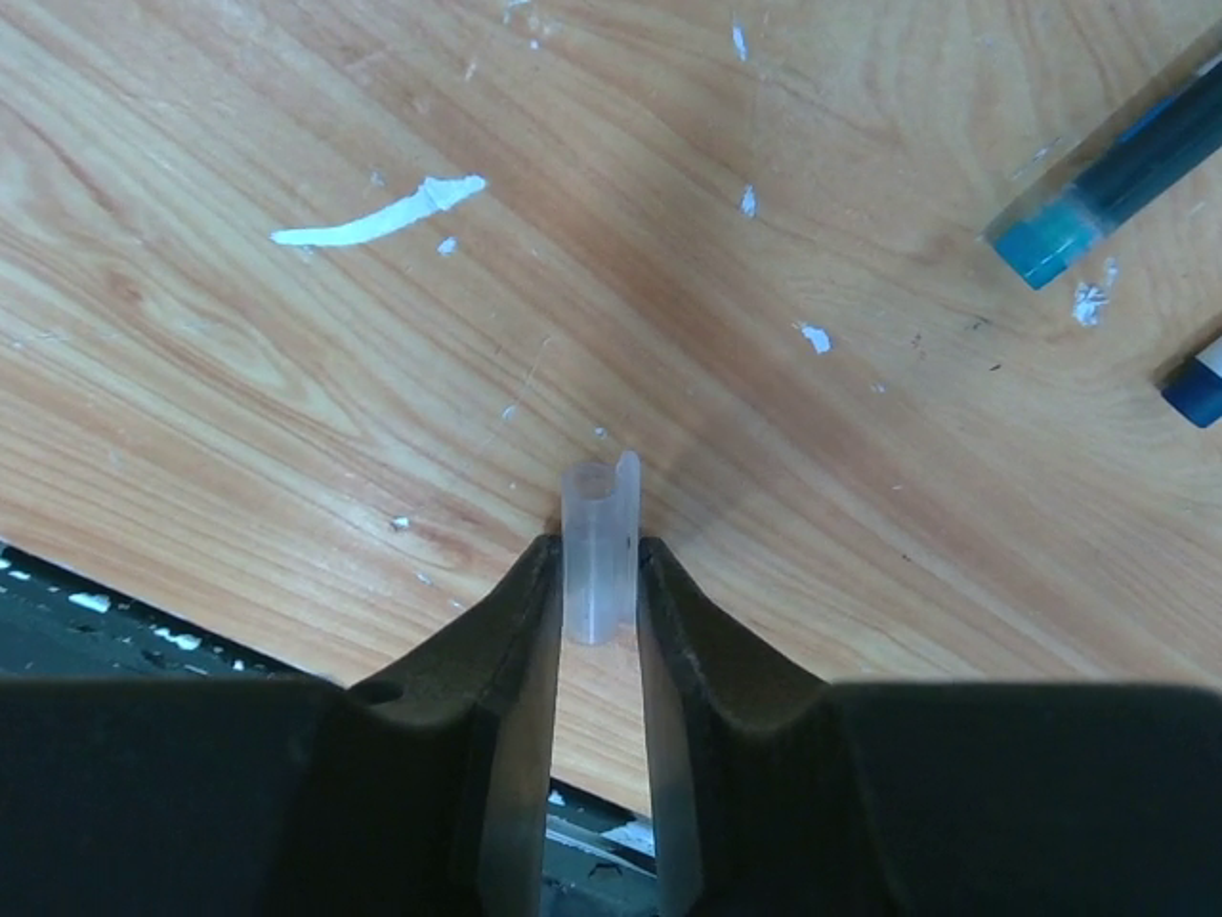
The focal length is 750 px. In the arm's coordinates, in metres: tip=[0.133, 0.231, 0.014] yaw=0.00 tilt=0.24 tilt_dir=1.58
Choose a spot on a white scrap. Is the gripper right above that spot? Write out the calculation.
White scrap: pixel (434, 195)
Spot straight below the gripper: (573, 551)
Offset right in the image ≈ -0.019 m
Offset up in the image ≈ 0.070 m
Image right, in the arm's axes = (cos(yaw), sin(yaw)) = (cos(0.00), sin(0.00)) = (1.000, 0.000)
Image up, in the arm's axes = (-sin(yaw), cos(yaw)) = (0.000, 1.000)
Move = offset right · image right + offset up · image up = -0.019 · (1.000, 0.000) + 0.070 · (0.000, 1.000) = (-0.019, 0.070) m
New position = tip + move = (0.133, 0.231) + (-0.019, 0.070) = (0.114, 0.301) m
Length of the move = √((-0.019)² + 0.070²) = 0.073 m
Lined up (within 0.02 m)? 0.073 ≥ 0.02, so no
